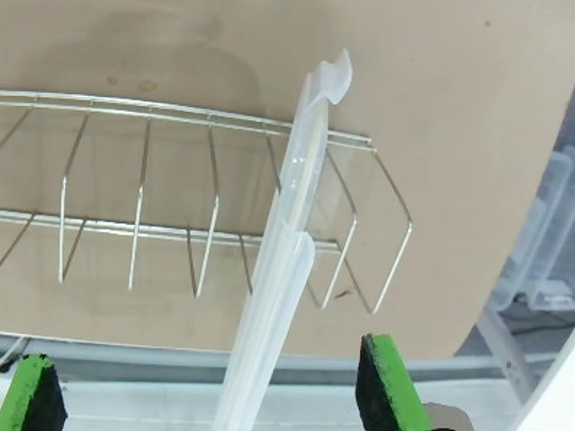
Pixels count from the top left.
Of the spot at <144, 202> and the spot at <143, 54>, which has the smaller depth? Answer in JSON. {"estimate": "spot at <143, 54>"}
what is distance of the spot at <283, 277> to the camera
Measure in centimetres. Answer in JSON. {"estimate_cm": 21}
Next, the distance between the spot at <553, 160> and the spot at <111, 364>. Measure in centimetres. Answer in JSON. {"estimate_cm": 150}
